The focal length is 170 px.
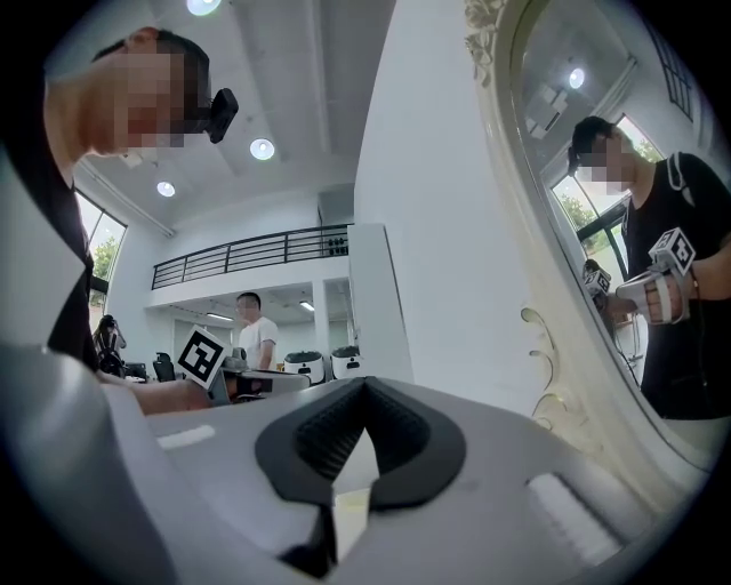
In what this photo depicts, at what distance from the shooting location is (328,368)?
2566 mm

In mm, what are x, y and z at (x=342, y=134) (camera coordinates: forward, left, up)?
(3680, 629, 4319)

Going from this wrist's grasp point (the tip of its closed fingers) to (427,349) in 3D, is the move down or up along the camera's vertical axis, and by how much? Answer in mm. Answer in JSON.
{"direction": "down", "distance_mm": 182}

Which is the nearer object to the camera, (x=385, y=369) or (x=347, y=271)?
(x=385, y=369)

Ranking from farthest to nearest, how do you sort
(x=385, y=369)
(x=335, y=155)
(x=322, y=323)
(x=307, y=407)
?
1. (x=335, y=155)
2. (x=322, y=323)
3. (x=385, y=369)
4. (x=307, y=407)

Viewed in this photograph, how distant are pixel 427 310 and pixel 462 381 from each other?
289 millimetres

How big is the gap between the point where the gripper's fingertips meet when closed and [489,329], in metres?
0.35

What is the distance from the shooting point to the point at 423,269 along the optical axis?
642 millimetres

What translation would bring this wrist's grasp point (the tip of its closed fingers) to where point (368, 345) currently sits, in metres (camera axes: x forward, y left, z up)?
(0.828, -0.024, -0.240)

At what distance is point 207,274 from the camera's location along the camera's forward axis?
11.143 feet

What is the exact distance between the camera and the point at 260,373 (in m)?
0.22

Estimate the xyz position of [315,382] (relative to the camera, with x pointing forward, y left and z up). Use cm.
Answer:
(220.3, 69.0, -124.4)

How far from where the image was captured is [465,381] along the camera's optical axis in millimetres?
416

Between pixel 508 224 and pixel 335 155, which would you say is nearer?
pixel 508 224

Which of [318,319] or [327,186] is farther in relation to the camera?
[327,186]

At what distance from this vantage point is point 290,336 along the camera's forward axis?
208.08 inches

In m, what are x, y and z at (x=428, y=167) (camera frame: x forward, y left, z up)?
(0.441, -0.195, 0.385)

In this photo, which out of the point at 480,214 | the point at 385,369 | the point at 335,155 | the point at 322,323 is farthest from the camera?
the point at 335,155

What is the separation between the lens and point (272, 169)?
3881mm

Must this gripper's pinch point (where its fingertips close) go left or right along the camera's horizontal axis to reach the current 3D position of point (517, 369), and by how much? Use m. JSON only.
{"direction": "right", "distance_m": 0.289}

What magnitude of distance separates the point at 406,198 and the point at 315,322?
2.86 metres

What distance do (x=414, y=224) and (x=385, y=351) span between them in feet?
2.20

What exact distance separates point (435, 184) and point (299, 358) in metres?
2.50

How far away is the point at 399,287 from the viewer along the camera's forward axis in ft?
3.35

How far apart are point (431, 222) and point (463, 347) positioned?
1.292ft

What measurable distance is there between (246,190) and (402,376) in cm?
576.5

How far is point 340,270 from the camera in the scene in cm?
343.1
